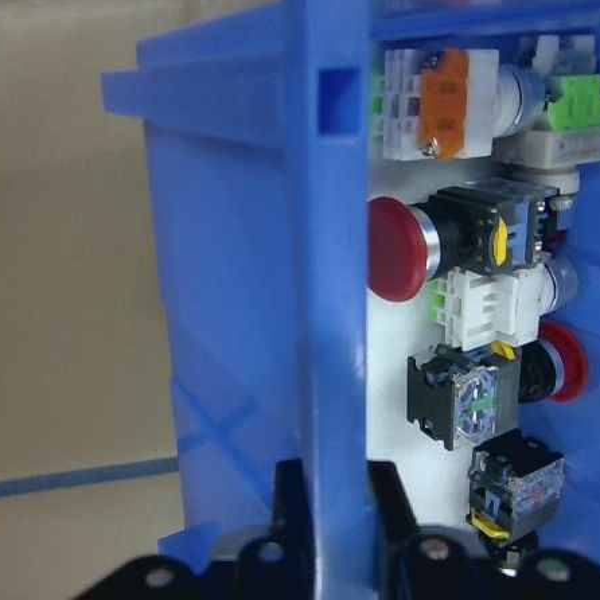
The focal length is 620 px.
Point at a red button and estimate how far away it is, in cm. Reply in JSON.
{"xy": [398, 246], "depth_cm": 23.8}
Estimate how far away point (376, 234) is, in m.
0.25
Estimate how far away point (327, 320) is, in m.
0.11
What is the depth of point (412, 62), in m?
0.22
